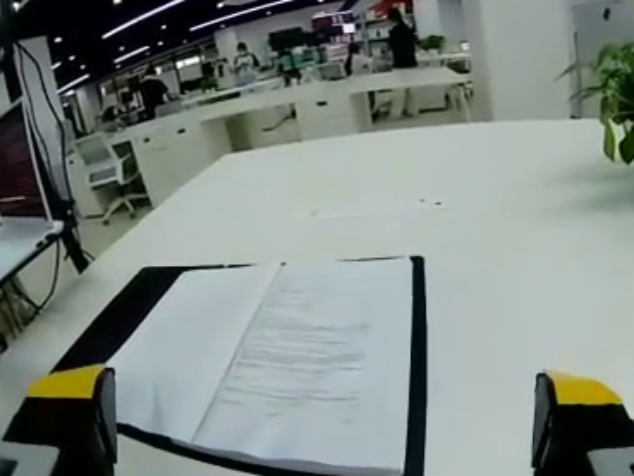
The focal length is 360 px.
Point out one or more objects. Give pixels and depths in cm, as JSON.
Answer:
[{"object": "folder", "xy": [270, 360], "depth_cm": 36.2}]

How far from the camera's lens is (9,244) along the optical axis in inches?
20.50

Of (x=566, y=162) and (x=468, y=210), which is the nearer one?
(x=468, y=210)

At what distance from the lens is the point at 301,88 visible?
9.745 feet

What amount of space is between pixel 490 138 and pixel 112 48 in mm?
6376

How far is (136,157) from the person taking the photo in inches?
108.19

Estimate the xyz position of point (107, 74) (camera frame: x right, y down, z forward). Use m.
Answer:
(-3.647, -2.782, 5.055)

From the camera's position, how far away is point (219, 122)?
9.332 ft

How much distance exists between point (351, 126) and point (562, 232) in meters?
2.10

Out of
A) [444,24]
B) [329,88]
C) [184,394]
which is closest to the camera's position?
[184,394]

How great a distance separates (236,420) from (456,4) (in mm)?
7087

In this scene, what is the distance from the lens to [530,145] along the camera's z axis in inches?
31.49

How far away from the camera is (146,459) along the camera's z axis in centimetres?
27.3

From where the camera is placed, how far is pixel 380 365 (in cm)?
32.8

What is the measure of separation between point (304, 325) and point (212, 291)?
0.18 metres

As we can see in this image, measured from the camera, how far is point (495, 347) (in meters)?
0.32

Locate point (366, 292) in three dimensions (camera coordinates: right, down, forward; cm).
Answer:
(6.0, 6.6, 43.1)

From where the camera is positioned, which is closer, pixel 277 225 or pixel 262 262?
pixel 262 262
